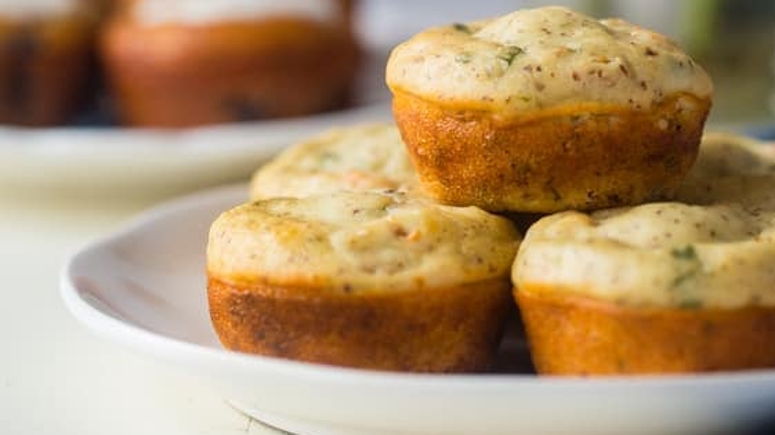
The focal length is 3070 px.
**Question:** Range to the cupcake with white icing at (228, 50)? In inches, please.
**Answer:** about 35.0 inches

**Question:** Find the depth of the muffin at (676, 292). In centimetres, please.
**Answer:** about 57.9 centimetres

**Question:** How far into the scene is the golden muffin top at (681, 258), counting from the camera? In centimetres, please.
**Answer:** about 58.4 centimetres

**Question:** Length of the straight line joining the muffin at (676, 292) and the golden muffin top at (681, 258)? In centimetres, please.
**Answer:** about 0.8 centimetres

